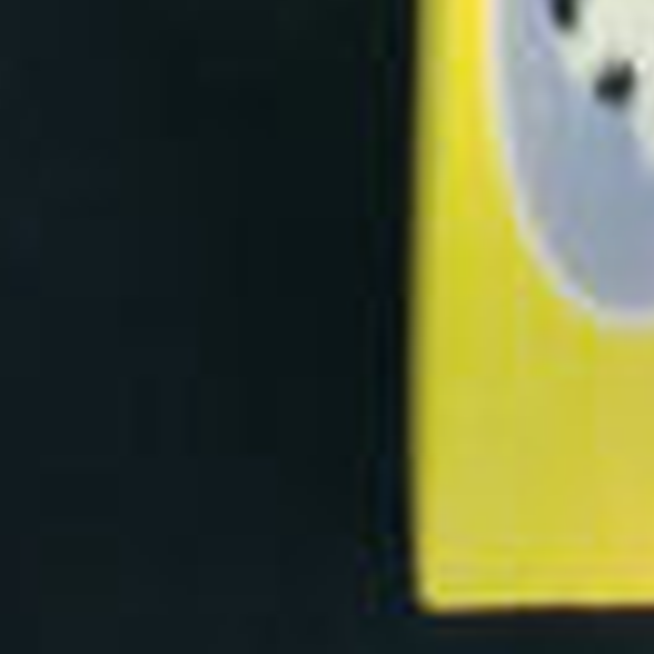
Estimate the distance between the camera and the surface at (84,143). About 10.5 cm.
Estimate the distance between the camera and the surface at (252,460). About 12.0 cm.
Estimate the distance between the camera and the surface at (252,579). About 12.6 cm.
Estimate the distance between the camera and the surface at (540,173). About 8.2 cm.
Estimate the distance between the camera and the surface at (262,4). About 9.9 cm.
